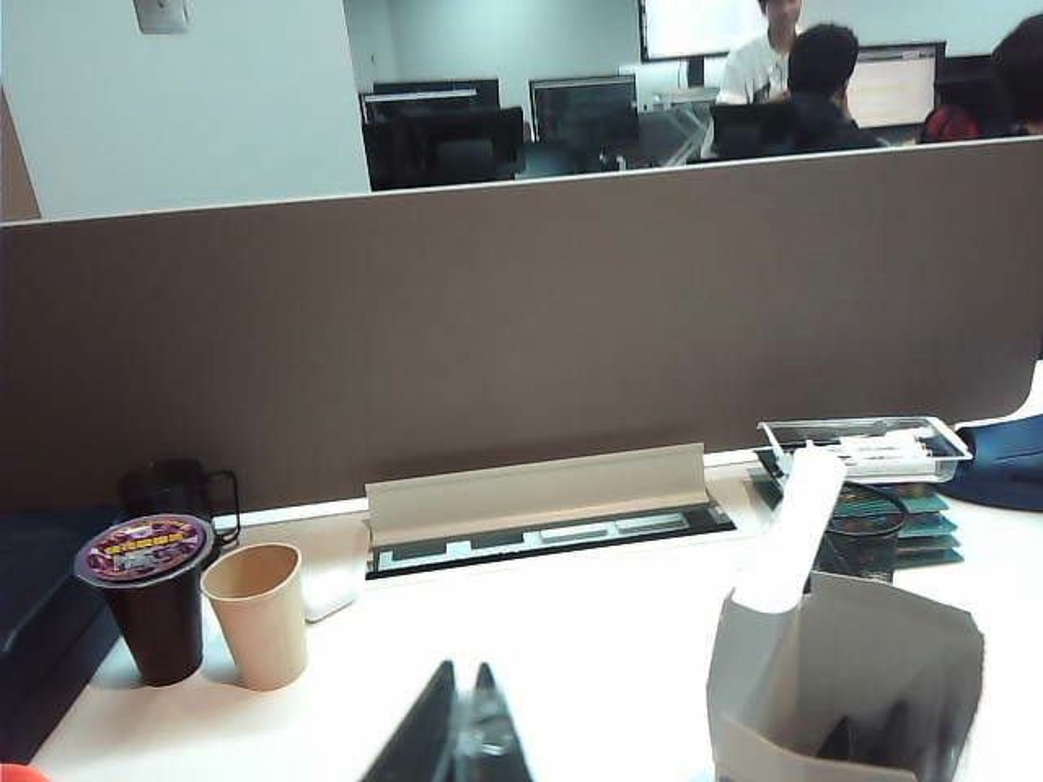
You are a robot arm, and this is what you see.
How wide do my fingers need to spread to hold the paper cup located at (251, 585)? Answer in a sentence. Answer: The breadth of the paper cup located at (251, 585) is about 0.062 metres.
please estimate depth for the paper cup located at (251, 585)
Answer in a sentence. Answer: The paper cup located at (251, 585) has a depth from the camera of 0.598 metres.
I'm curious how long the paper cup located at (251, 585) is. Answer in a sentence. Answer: Physically, the paper cup located at (251, 585) is about 0.110 metres in length.
